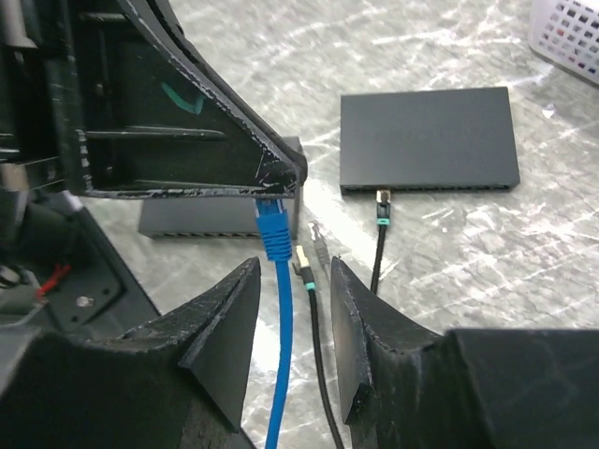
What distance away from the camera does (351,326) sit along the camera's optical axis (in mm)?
81

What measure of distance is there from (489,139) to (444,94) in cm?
6.2

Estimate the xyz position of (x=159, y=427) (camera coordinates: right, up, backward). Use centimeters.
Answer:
(-2.4, -3.4, -6.1)

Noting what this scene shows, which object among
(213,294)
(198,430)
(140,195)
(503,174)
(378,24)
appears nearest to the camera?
(198,430)

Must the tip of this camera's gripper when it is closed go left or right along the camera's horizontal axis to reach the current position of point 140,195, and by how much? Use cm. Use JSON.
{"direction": "left", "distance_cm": 5.8}

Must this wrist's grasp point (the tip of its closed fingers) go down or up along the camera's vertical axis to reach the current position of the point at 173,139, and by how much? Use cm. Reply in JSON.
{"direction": "up", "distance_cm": 5.0}

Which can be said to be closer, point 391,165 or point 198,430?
point 198,430

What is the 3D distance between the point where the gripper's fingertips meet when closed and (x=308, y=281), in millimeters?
194

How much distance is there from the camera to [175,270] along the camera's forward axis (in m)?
0.373

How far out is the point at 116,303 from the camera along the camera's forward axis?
370 millimetres

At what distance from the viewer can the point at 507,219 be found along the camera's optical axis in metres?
0.336

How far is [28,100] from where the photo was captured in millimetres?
125

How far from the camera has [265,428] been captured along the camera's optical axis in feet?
1.040

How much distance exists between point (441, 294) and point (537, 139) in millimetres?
180

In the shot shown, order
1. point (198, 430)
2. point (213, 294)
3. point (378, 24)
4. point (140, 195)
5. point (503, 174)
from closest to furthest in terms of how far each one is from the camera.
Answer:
point (198, 430) < point (213, 294) < point (140, 195) < point (503, 174) < point (378, 24)

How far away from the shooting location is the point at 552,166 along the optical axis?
343 mm

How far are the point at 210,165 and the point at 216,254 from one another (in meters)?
0.235

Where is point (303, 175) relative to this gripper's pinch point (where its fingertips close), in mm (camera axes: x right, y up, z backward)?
(4, 39, -8)

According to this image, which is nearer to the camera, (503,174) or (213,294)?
(213,294)

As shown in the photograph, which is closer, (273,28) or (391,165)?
(391,165)

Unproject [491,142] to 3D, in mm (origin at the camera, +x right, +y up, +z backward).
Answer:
(169, 73, -333)

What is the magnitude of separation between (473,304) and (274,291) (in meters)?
0.178

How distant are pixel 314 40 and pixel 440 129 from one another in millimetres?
191

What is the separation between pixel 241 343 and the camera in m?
0.113

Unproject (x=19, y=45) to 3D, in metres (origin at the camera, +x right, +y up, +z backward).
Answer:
(-0.090, 0.055, -0.114)

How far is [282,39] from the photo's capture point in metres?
0.437

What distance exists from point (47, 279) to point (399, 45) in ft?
1.492
